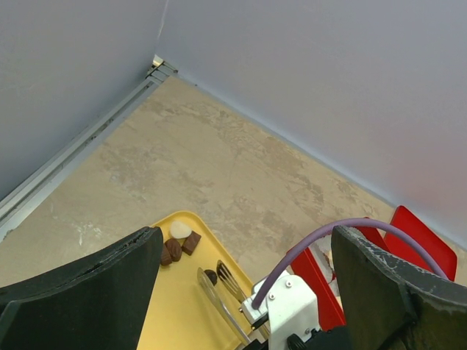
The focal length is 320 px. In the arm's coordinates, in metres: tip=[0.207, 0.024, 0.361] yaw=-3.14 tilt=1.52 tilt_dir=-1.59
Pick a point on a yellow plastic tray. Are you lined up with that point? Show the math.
Yellow plastic tray: pixel (184, 327)
Going straight down, the gripper lands: below the picture
Gap right in the picture ≈ 0.059 m
Gap up in the picture ≈ 0.045 m
Picture right, in the arm's axes = (cos(yaw), sin(yaw)) = (cos(-3.14), sin(-3.14)) = (-1.000, -0.002)
Picture up, in the arm's axes = (-sin(yaw), cos(yaw)) = (0.002, -1.000)
Move = gap right * picture right + gap up * picture up = 0.059 * (-1.000, -0.002) + 0.045 * (0.002, -1.000) = (-0.059, -0.045) m
New position = tip + move = (0.207, 0.024) + (-0.059, -0.045) = (0.148, -0.021) m
Distance to move = sqrt((-0.059)^2 + (-0.045)^2) = 0.074 m
Lined up (within 0.02 m)? 0.074 >= 0.02, so no
